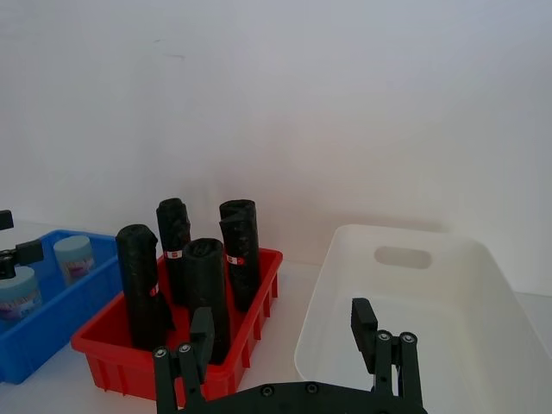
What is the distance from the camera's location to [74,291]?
43.4 cm

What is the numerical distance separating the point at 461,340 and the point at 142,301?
39.2 cm

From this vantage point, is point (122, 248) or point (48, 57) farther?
point (48, 57)

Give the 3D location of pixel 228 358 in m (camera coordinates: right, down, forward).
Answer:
(-0.044, 0.146, 0.326)

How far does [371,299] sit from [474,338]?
0.455ft

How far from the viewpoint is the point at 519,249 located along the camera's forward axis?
50.3cm

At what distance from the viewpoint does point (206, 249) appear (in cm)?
34.0

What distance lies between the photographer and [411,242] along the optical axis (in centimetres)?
47.7

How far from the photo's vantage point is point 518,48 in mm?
417

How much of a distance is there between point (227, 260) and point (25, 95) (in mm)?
540

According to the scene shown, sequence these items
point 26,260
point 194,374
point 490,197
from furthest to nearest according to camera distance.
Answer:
point 490,197, point 26,260, point 194,374

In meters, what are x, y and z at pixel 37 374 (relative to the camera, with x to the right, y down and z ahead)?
(-0.275, 0.195, 0.391)

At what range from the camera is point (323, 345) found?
41.9 centimetres

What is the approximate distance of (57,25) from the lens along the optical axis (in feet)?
1.909

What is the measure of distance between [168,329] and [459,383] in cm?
35.2

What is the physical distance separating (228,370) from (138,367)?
0.089 metres

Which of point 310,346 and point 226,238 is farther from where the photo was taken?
point 226,238

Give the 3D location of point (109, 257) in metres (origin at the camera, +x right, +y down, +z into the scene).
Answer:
(-0.278, 0.084, 0.567)

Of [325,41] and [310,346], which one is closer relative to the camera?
[310,346]

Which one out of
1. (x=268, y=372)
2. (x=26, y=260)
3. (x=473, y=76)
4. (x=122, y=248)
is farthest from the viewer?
(x=473, y=76)

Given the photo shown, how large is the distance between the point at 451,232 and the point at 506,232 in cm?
7.4

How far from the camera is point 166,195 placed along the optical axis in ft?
2.137

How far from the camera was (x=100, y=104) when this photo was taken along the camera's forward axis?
24.28 inches
